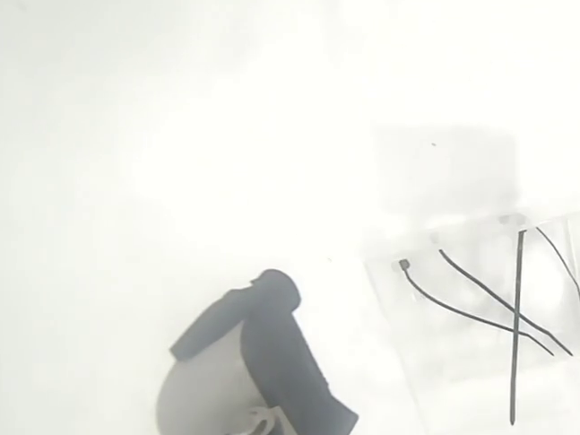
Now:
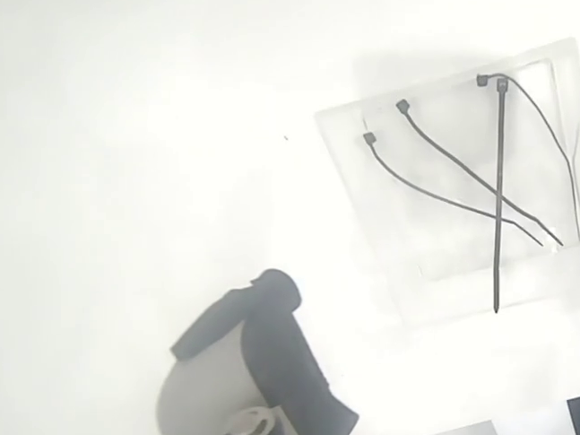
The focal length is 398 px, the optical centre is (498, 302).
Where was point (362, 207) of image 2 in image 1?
[392, 321]
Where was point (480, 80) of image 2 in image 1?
[502, 218]
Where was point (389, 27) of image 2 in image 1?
[428, 181]
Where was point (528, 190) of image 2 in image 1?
[542, 309]
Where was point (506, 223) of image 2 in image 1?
[522, 336]
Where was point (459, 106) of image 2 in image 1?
[485, 246]
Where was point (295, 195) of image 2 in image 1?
[333, 309]
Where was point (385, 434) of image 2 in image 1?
out of view
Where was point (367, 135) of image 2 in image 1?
[402, 261]
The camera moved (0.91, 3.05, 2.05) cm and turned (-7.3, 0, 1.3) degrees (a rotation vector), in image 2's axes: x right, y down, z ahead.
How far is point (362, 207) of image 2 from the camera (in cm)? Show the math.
Match in image 1: (392, 321)
Lens distortion: small
With the camera's turn undone = (392, 321) rotated by (7.3, 0, -1.3) degrees = (392, 273)
Shift in y = 273 - 207 = 66 px
Pixels from centre = 273 - 302 = -29 px
Depth = (focal length · move down - pixels from centre · move ahead) / shift = (398 · 3.05 - (-29) · 2.05) / 66 = (1213.9 - (-59.45)) / 66 = 1273.35 / 66 = 19.3 cm
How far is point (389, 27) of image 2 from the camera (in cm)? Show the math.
Match in image 1: (428, 181)
Lens distortion: small
With the camera's turn undone = (428, 181) rotated by (7.3, 0, -1.3) degrees = (421, 125)
Shift in y = 125 - 27 = 98 px
Pixels from centre = 125 - 302 = -177 px
Depth = (focal length · move down - pixels from centre · move ahead) / shift = (398 · 3.05 - (-177) · 2.05) / 98 = (1213.9 - (-362.85)) / 98 = 1576.75 / 98 = 16.1 cm
